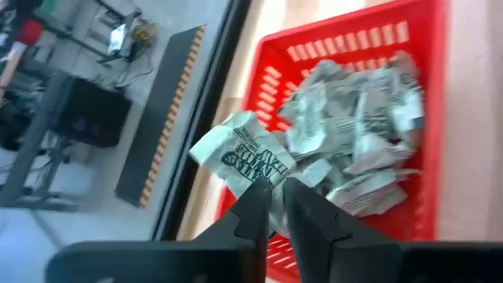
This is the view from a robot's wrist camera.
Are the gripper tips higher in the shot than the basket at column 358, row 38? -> no
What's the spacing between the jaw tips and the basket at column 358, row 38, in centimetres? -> about 11.2 centimetres
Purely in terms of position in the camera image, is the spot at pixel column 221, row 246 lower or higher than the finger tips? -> lower
